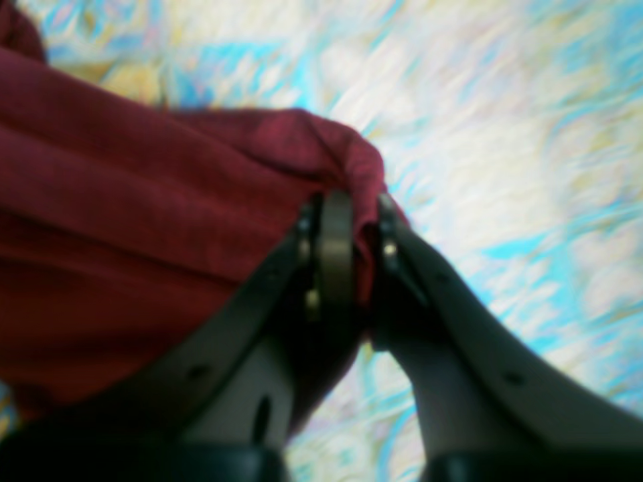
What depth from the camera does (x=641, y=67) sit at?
0.979 ft

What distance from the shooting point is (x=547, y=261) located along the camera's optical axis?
26.9 cm

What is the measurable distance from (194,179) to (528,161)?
0.800 ft

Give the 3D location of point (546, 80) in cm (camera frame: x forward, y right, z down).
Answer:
(28.4, 18.4, -13.2)

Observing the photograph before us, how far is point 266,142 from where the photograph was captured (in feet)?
0.679

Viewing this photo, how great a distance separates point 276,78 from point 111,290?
0.168 m

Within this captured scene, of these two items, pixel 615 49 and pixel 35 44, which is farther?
pixel 615 49

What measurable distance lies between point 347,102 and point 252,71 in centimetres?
6.7

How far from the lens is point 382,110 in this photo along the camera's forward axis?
0.263 metres

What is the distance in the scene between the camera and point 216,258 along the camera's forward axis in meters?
0.201

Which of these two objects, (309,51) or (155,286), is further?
(309,51)

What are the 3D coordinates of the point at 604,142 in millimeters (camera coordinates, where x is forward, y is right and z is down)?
(286, 237, -82)

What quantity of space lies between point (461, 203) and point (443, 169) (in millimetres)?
28

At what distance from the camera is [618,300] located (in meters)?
0.275

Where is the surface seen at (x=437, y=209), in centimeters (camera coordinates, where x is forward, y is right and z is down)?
(26.1, 8.5, -2.3)

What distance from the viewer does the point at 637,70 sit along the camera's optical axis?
29.8 cm

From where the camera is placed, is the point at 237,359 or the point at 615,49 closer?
the point at 237,359

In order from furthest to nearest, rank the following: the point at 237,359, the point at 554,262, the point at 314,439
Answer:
the point at 554,262 > the point at 314,439 > the point at 237,359

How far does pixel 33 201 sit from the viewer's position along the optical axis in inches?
7.32

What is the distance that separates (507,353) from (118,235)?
7.54 inches

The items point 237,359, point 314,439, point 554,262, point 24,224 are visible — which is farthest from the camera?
point 554,262

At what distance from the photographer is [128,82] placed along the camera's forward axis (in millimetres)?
243

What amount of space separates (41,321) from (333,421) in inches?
6.74
